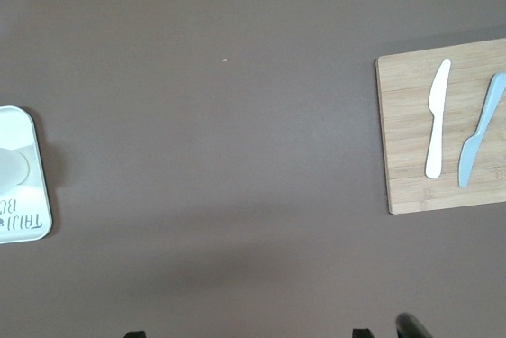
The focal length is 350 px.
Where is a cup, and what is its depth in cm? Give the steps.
Position in the image: (4, 166)
Edge pixels: (5, 149), (5, 189)
Apparent span = 189 - 149 = 40 px
Actual span: about 6.2 cm
Distance = focal length * actual span / apparent span = 350 * 6.2 / 40 = 54.2 cm
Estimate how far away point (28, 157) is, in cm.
56.7
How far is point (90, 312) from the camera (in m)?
0.599
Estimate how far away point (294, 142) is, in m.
0.547
